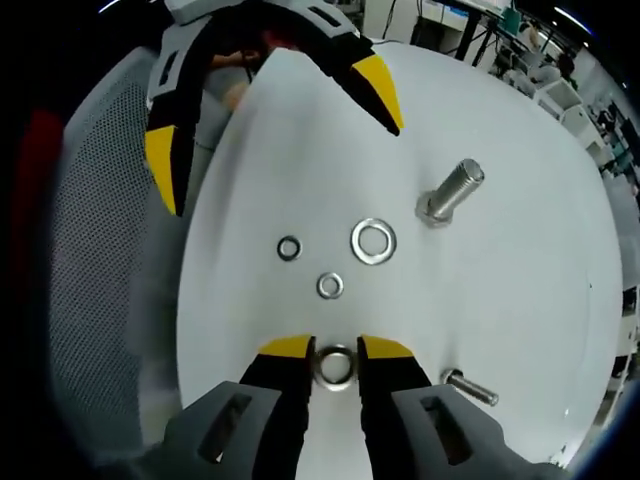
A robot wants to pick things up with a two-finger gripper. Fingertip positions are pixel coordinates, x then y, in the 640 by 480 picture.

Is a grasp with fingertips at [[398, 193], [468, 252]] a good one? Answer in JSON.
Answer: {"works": false, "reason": "misses"}

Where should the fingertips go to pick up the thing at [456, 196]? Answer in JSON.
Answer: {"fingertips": [[445, 171], [457, 214]]}

